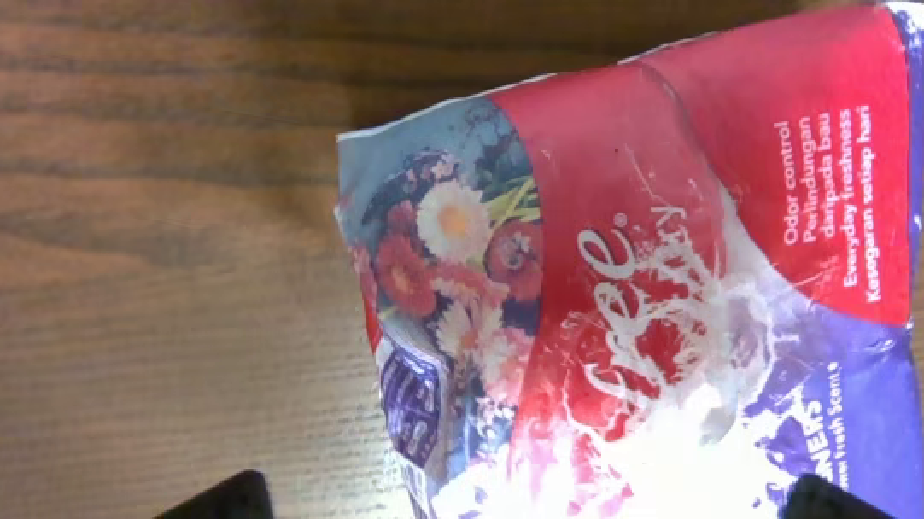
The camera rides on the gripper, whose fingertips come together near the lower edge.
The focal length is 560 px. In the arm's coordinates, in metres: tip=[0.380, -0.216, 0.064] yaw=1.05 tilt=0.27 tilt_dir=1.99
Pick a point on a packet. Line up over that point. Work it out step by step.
Packet: at (631, 227)
Spot straight below the gripper: (509, 472)
Gap right in the image ≈ 0.022 m
Gap up in the image ≈ 0.047 m
Image right, in the arm's axes = (cos(yaw), sin(yaw)) = (cos(1.05), sin(1.05)) = (0.498, 0.867)
Image up, in the arm's axes = (-sin(yaw), cos(yaw)) = (-0.867, 0.498)
Move = gap right × image right + gap up × image up = 0.022 × (0.498, 0.867) + 0.047 × (-0.867, 0.498) = (-0.030, 0.042) m
Target = tip + move = (0.380, -0.216) + (-0.030, 0.042) = (0.350, -0.174) m
Distance to move = √((-0.030)² + 0.042²) = 0.052 m
Already lined up (within 0.02 m)? 0.052 ≥ 0.02, so no
